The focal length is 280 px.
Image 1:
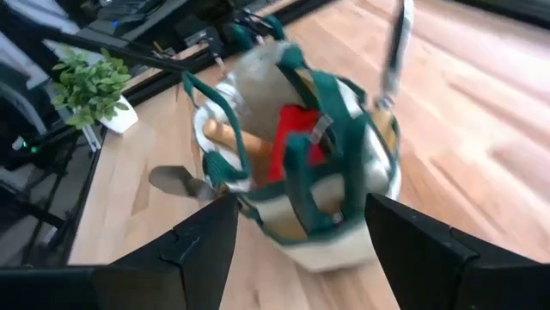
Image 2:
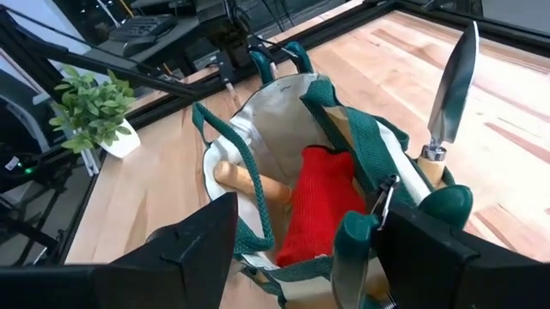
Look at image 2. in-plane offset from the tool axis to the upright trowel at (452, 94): Right: 93 millimetres; up: 31 millimetres
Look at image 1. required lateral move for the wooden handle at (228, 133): Left
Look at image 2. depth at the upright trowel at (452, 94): 167 millimetres
